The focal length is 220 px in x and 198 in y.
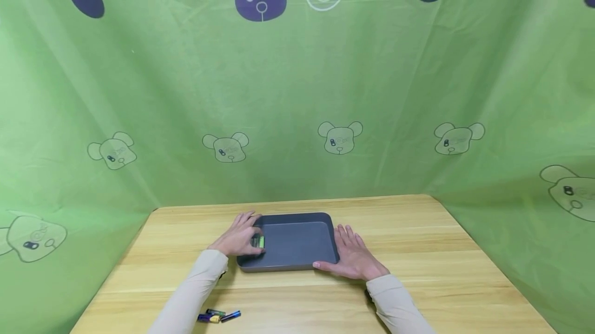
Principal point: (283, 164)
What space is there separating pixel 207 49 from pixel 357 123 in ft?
1.33

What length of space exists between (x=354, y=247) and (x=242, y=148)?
0.41 metres

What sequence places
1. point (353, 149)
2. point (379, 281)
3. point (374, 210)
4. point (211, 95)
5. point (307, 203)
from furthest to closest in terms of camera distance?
1. point (307, 203)
2. point (374, 210)
3. point (353, 149)
4. point (211, 95)
5. point (379, 281)

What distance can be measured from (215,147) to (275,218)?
31.8 centimetres

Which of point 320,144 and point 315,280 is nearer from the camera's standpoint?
point 315,280

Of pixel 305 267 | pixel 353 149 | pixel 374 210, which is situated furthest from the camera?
pixel 374 210

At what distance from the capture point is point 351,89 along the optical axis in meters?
0.54

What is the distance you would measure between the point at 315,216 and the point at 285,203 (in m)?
0.14

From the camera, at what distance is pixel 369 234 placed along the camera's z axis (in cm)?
65.8

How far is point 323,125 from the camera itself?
0.60 meters

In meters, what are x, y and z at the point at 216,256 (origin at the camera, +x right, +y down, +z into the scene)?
(-0.149, 0.225, 0.497)

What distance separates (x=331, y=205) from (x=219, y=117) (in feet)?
1.59

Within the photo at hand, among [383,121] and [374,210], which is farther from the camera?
[374,210]

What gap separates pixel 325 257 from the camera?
1.981ft

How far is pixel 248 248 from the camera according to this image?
57.4 cm

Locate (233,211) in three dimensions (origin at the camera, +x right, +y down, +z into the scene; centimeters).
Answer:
(-17.6, 17.9, 78.1)

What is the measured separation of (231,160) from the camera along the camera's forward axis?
0.67m

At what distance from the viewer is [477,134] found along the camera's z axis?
60.5 centimetres

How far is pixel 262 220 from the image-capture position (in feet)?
2.45

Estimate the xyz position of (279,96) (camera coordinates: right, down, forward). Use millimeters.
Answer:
(-10, -188, 548)

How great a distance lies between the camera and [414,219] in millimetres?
698

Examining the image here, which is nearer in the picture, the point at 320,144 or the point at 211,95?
the point at 211,95

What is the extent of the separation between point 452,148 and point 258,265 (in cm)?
65.6
